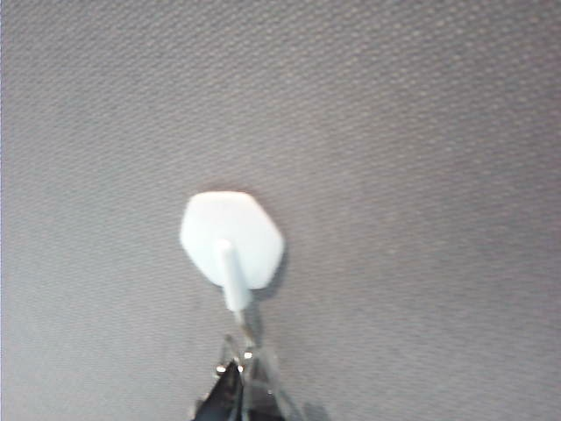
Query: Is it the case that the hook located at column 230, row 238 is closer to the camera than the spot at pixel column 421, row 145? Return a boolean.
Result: False
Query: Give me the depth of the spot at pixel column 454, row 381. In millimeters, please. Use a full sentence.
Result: Seen from the camera, the spot at pixel column 454, row 381 lies at a depth of 105mm.
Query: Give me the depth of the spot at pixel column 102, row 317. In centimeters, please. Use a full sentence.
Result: The spot at pixel column 102, row 317 has a depth from the camera of 15.0cm.
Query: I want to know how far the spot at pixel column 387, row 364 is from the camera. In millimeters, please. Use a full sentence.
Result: The spot at pixel column 387, row 364 lies at roughly 111mm from the camera.
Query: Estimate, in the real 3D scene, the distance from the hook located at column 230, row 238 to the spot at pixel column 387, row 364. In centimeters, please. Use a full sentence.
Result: A string stretched from the hook located at column 230, row 238 to the spot at pixel column 387, row 364 would measure 5.6cm.
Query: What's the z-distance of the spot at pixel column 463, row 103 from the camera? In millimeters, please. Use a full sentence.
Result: The spot at pixel column 463, row 103 sits 76mm from the camera.
